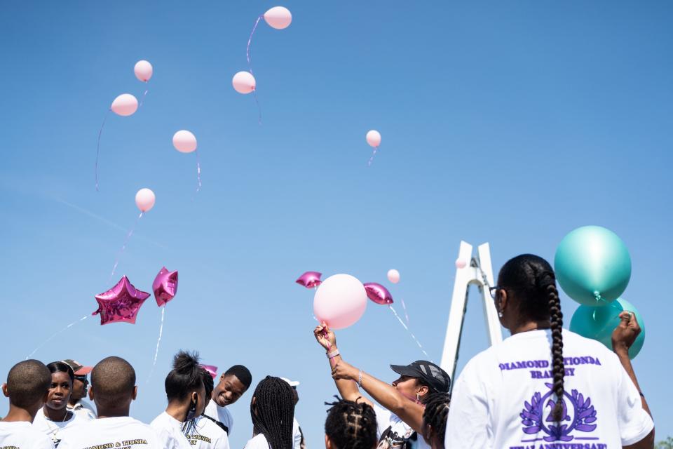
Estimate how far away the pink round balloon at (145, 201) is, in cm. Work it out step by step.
Edges: (145, 187), (145, 212)
True size ~ 32.5 cm
Apparent size = 212 - 187 = 25 px
Focal length ~ 680 px
Distance from the camera = focal length * true size / apparent size = 680 * 32.5 / 25 = 884.0 cm
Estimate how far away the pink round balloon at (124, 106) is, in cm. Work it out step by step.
Edges: (110, 105), (138, 105)
True size ~ 35.7 cm
Apparent size = 138 - 110 = 28 px
Distance from the camera = focal length * true size / apparent size = 680 * 35.7 / 28 = 867.0 cm
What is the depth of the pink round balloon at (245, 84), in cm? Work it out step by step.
Edges: (231, 82), (256, 82)
True size ~ 32.6 cm
Apparent size = 256 - 231 = 25 px
Distance from the camera = focal length * true size / apparent size = 680 * 32.6 / 25 = 886.7 cm
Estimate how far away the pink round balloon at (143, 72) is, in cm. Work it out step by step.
Edges: (143, 59), (143, 82)
True size ~ 30.3 cm
Apparent size = 82 - 59 = 23 px
Distance from the camera = focal length * true size / apparent size = 680 * 30.3 / 23 = 895.8 cm
